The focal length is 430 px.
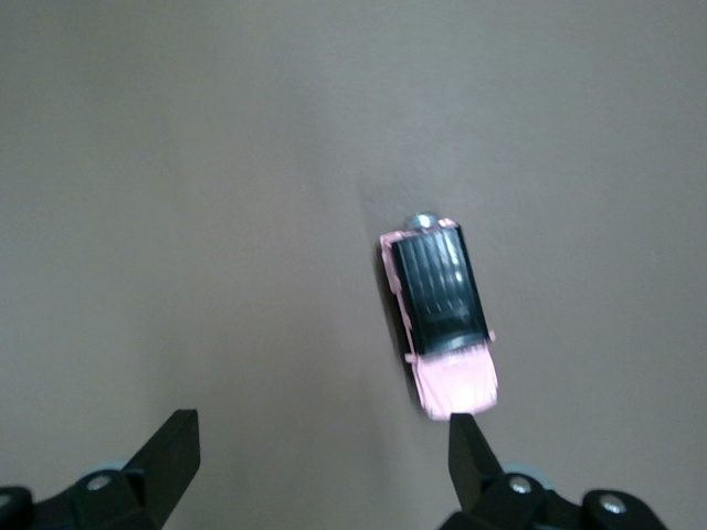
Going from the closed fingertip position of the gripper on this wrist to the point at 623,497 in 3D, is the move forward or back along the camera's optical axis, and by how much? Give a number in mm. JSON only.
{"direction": "back", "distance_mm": 67}

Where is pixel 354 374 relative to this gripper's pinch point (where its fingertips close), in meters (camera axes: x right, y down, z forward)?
(0.009, 0.016, 0.135)

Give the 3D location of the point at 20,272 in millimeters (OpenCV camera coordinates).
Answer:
(-241, 4, 304)

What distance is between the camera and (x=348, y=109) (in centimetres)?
30.2

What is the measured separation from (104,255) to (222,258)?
0.281ft

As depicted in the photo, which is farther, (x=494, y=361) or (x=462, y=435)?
(x=494, y=361)

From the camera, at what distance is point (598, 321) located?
29.7 centimetres

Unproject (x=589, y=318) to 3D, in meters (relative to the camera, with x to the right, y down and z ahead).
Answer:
(0.163, 0.036, 0.297)

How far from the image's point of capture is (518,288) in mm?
298

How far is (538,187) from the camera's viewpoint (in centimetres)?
29.9

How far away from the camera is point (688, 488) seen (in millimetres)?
295

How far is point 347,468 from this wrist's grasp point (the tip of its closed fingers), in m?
0.16

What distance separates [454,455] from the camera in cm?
13.8

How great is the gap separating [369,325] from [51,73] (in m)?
0.29

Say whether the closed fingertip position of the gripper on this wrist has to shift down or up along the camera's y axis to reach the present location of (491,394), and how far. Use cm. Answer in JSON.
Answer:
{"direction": "down", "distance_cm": 2.4}

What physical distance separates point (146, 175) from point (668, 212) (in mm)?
371

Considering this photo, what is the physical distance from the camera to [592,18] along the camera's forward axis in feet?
0.98

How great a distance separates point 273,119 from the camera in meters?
0.30

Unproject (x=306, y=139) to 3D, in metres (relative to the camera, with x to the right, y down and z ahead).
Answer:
(-0.035, -0.090, 0.302)

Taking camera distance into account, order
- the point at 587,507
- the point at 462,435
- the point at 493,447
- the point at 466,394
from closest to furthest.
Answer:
the point at 587,507, the point at 462,435, the point at 466,394, the point at 493,447

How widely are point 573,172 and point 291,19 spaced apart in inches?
8.99

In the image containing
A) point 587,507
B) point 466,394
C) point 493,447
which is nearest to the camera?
point 587,507

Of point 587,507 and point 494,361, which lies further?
point 494,361

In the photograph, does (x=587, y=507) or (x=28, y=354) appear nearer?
(x=587, y=507)

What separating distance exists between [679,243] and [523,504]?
0.28m

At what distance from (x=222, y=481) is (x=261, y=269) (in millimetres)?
152

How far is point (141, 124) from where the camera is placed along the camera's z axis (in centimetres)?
30.4
